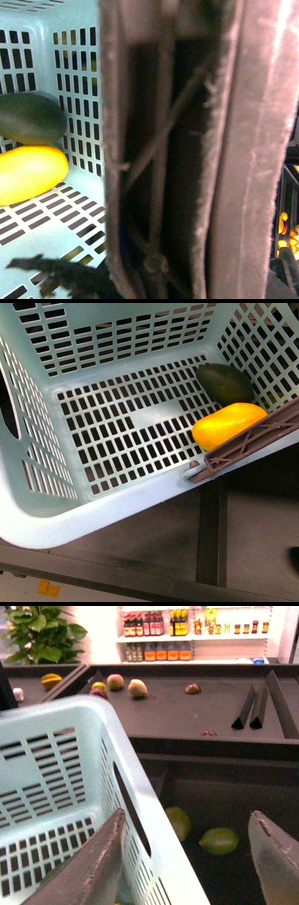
viewer distance to the point at column 247, row 666 ... 54 inches
viewer distance to the point at column 20, row 850 ... 16 inches
viewer distance to the point at column 124, row 691 ... 54 inches
viewer distance to the point at column 10, row 774 ... 14 inches
viewer distance to the point at column 79, row 764 ... 15 inches
viewer distance to the point at column 155, row 820 ... 9 inches
